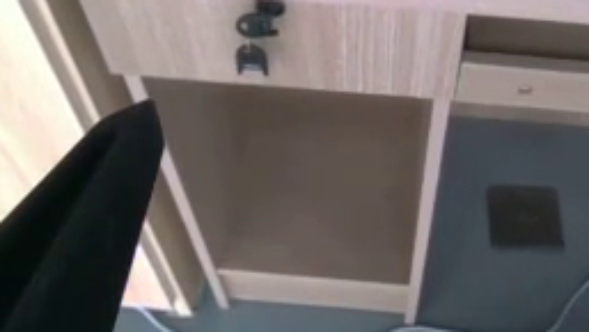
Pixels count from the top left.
The distance from the surface at (x=60, y=60) to the surface at (x=305, y=294) is 54.5 cm.
Along the camera's viewing axis, the surface at (x=335, y=131) is 111.9 cm out.
The estimated depth of the surface at (x=466, y=83) from the camera is 58.1 cm.
The range from the camera to the surface at (x=230, y=259) is 102.2 cm.
Along the camera's viewing axis, the surface at (x=305, y=294) is 104.9 cm out.
The range from the camera to the surface at (x=200, y=253) is 95.8 cm.
Of the two, the surface at (x=234, y=175) and the surface at (x=60, y=60), the farther is the surface at (x=234, y=175).
distance from the surface at (x=230, y=259) to the surface at (x=335, y=131) is roughly 24.9 cm
